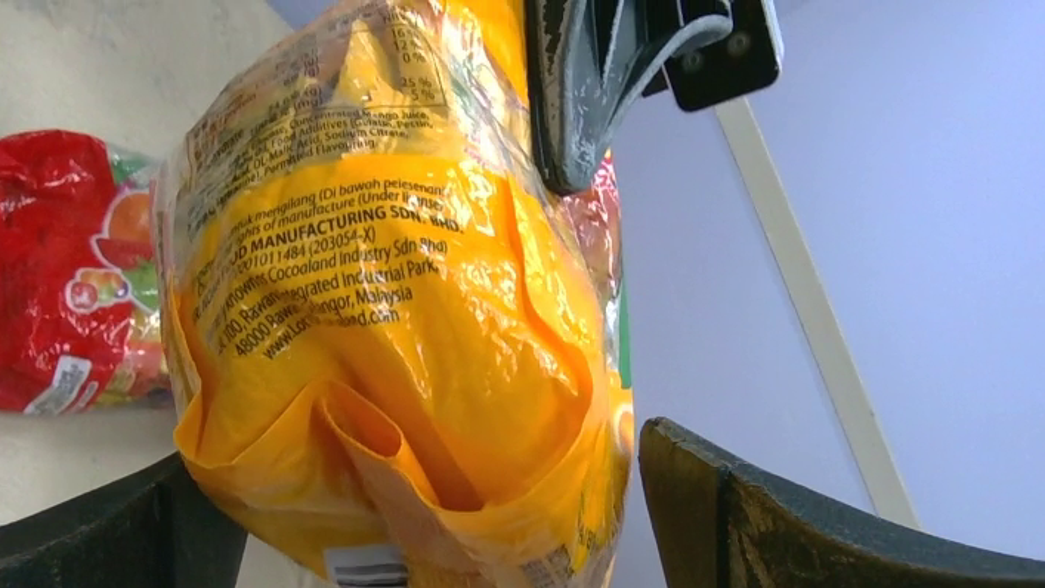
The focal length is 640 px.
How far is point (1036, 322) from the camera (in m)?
0.536
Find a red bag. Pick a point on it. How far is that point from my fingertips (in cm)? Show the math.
Where the fingertips would meet: at (450, 431), depth ≈ 15.0 cm
Red bag: at (15, 213), depth ≈ 30.7 cm
Ahead = object depth - fingertip depth = 30.7 - 15.0 = 15.7 cm
Right of the fingertips ≈ -21.2 cm
Down from the fingertips ≈ -8.9 cm
Straight-line distance = √(ahead² + right² + down²) = √(15.7² + (-21.2)² + (-8.9)²) = 27.8 cm
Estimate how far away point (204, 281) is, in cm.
9.7
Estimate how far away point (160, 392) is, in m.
0.338
